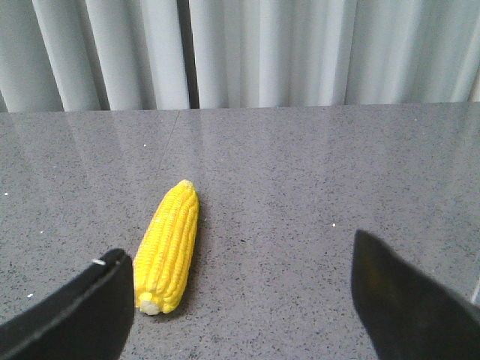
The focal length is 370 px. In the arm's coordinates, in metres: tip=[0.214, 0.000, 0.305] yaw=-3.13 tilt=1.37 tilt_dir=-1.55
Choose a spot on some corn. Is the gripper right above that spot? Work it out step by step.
Corn: at (162, 260)
Going straight down, the gripper lands: below the picture
Error right in the picture ≈ -0.080 m
Error up in the picture ≈ 0.151 m
Picture right, in the arm's axes = (cos(yaw), sin(yaw)) = (cos(-3.13), sin(-3.13)) = (-1.000, -0.012)
Picture up, in the arm's axes = (-sin(yaw), cos(yaw)) = (0.012, -1.000)
Move = error right × picture right + error up × picture up = -0.080 × (-1.000, -0.012) + 0.151 × (0.012, -1.000) = (0.082, -0.150) m
Goal = tip + move = (0.214, 0.000) + (0.082, -0.150) = (0.296, -0.150) m
Distance to move = √(0.082² + (-0.150)²) = 0.171 m
Lined up (within 0.02 m)? 0.171 ≥ 0.02, so no
